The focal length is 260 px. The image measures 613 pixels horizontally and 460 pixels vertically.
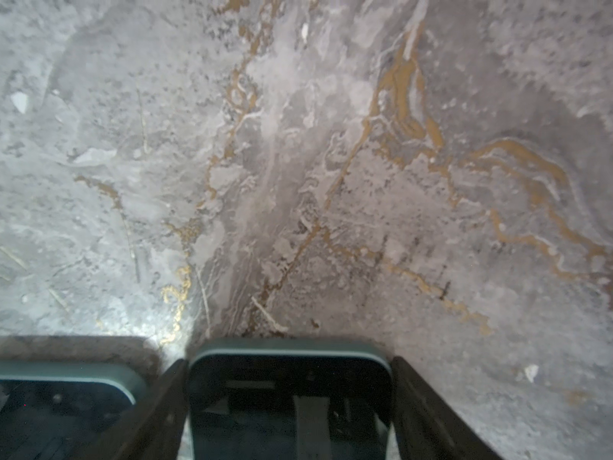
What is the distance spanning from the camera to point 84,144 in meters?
0.08

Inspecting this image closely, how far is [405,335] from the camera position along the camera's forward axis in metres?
0.10

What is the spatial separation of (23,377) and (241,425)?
7.6 centimetres

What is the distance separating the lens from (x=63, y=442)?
8.9cm

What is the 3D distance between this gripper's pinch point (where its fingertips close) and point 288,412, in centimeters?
1.2

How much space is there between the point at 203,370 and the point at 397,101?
0.344 ft

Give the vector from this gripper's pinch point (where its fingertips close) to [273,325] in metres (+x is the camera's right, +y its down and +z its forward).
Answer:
(-0.004, -0.016, 0.000)

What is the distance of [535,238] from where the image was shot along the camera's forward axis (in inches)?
3.72

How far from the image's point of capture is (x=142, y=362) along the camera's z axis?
0.309 feet

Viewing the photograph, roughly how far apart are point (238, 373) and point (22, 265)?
8.5 cm

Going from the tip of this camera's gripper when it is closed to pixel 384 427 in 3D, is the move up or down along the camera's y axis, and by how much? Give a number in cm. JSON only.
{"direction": "down", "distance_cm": 1.7}

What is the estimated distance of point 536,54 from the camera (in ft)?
0.27

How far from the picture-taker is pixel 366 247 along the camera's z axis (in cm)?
9.1

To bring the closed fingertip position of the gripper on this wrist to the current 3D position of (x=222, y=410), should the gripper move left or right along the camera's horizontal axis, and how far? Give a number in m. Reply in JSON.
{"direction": "left", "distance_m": 0.022}

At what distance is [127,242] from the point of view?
0.280 ft

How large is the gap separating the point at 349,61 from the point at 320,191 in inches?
1.51

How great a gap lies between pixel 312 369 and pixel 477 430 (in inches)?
2.93

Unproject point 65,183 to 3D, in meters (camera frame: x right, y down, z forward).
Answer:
(-0.081, -0.015, 0.080)

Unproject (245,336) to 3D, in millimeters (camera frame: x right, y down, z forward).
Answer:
(-23, 37, 95)

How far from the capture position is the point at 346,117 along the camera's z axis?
0.08 metres

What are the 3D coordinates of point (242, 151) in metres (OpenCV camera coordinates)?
(-0.021, -0.024, 0.082)

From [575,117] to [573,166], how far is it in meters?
0.01
